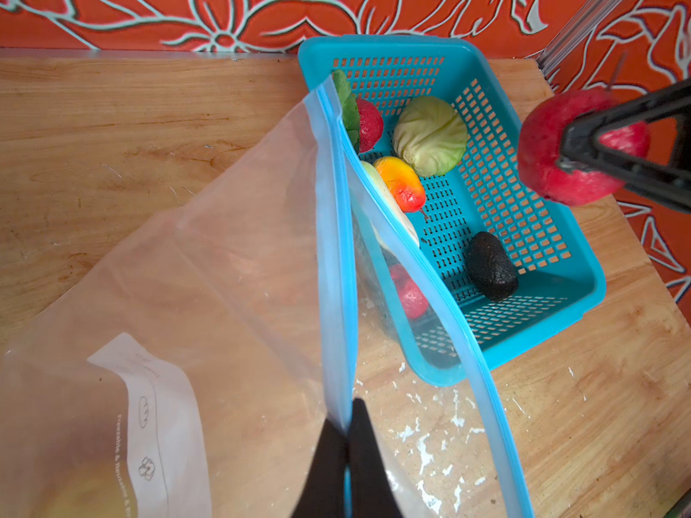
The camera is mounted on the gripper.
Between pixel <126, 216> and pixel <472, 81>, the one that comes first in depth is pixel <126, 216>.
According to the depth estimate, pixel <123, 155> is 0.322 m from the camera.
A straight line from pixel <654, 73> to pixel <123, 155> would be 0.867 m long.
